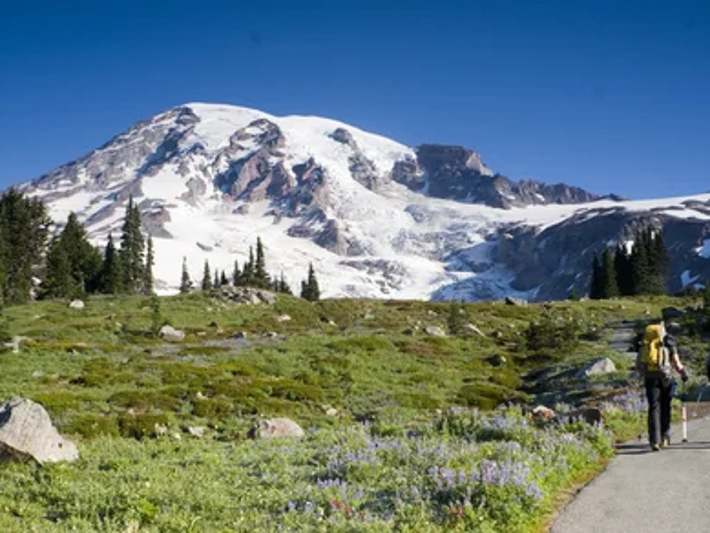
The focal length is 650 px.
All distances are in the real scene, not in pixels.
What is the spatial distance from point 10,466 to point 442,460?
7639 millimetres

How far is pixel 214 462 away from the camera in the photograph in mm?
11846

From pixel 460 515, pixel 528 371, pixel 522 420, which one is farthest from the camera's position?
pixel 528 371

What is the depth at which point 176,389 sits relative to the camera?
27.8m

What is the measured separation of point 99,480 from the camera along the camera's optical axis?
10274mm

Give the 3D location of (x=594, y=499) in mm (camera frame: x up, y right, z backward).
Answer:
(-3334, 3421, -9277)

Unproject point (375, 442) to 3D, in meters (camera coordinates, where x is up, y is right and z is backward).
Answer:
(-3.39, 0.38, -12.47)

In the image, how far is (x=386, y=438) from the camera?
1338 centimetres

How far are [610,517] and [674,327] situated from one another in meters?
47.8

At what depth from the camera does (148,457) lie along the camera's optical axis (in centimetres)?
1322

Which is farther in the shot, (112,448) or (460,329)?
(460,329)

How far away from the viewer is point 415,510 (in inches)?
308

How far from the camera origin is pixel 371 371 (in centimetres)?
3656

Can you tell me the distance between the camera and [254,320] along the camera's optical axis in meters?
65.4

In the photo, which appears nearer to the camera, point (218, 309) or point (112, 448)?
point (112, 448)

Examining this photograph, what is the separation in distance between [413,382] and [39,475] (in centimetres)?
2479

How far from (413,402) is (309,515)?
820 inches

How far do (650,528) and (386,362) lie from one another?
32.0 meters

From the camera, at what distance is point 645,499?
9232mm

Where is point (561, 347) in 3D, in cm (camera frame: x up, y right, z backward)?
(-592, 1498, -4708)

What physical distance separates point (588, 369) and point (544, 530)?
23.1 m

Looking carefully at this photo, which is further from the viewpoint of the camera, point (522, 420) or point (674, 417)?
point (674, 417)

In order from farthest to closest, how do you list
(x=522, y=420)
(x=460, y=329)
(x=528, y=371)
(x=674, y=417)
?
1. (x=460, y=329)
2. (x=528, y=371)
3. (x=674, y=417)
4. (x=522, y=420)
